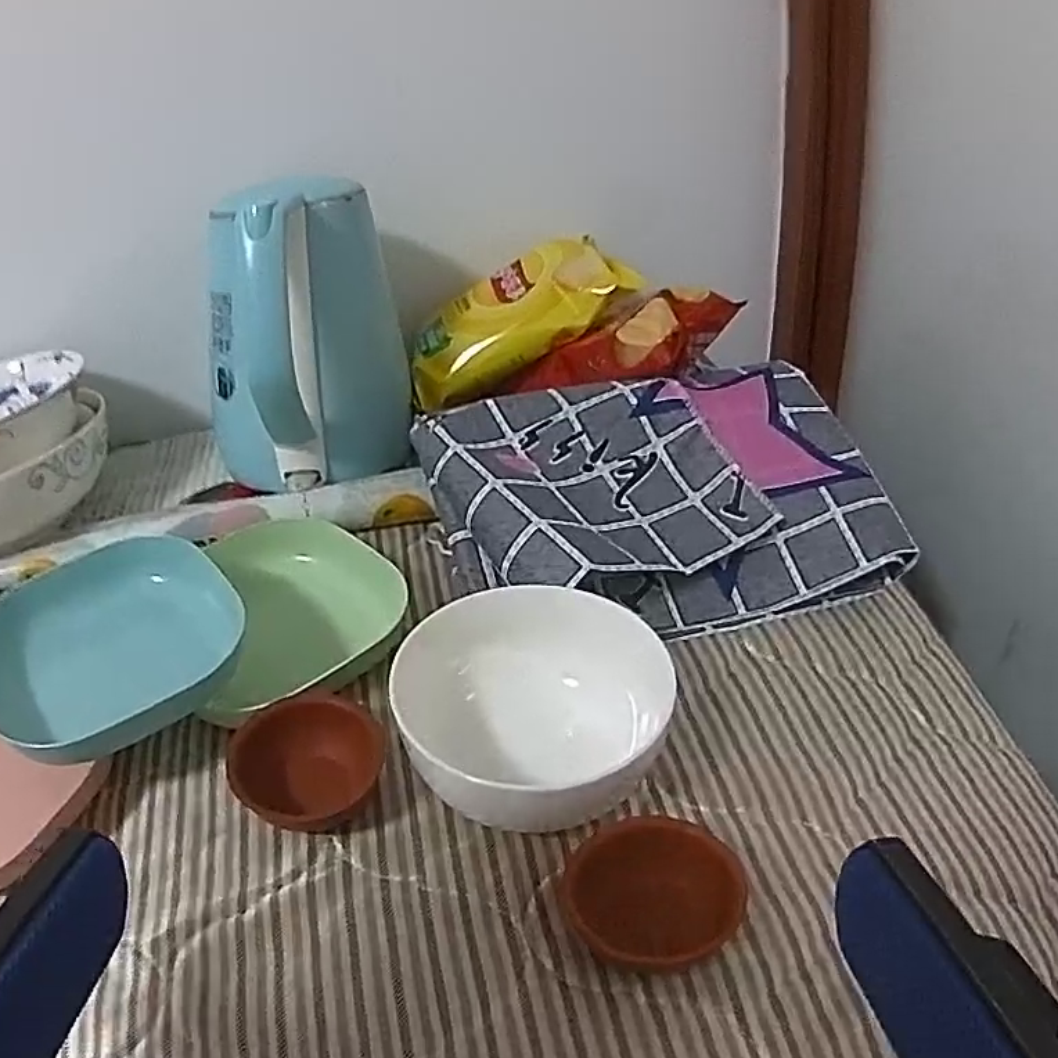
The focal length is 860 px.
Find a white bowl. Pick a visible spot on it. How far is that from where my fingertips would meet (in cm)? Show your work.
Where the fingertips would meet: at (489, 833), depth ~ 12.9 cm
White bowl: at (529, 702), depth ~ 40.2 cm
Forward = object depth - fingertip depth = 40.2 - 12.9 = 27.3 cm
Right of the fingertips ~ 2.1 cm
Down from the fingertips ~ 1.3 cm
Total distance = sqrt(forward**2 + right**2 + down**2) = sqrt(27.3**2 + 2.1**2 + 1.3**2) = 27.4 cm
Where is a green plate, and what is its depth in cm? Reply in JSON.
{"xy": [321, 596], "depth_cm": 50.1}
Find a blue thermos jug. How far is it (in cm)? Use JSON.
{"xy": [306, 339], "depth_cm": 50.7}
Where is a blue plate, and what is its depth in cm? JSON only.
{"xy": [121, 639], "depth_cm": 42.8}
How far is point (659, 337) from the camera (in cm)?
52.9
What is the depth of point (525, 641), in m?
0.41
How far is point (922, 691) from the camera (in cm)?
42.0
